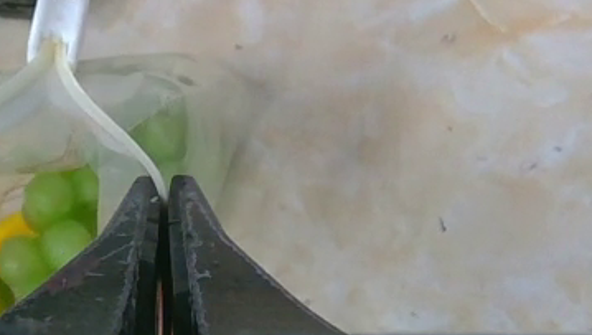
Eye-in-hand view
point (376, 169) z-depth (m): 0.331
point (431, 306) observed depth (m): 0.317
greater camera distance (point (238, 306), point (276, 84)): point (276, 84)
point (371, 187) depth estimate (m): 0.331
point (241, 175) distance to camera (m): 0.348
point (495, 65) depth (from camera) (m): 0.326
